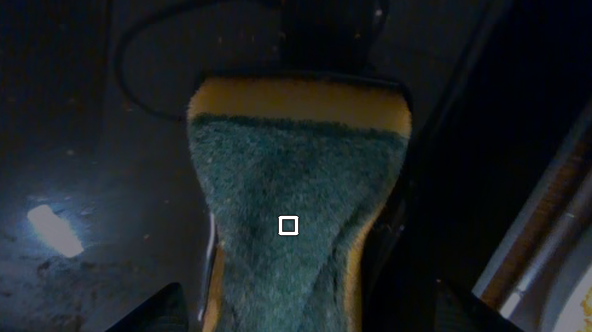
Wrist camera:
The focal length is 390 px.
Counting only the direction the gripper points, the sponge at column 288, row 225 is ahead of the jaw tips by 1.2 cm.
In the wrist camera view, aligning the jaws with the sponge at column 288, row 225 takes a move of 0.6 cm to the left and 1.5 cm up.
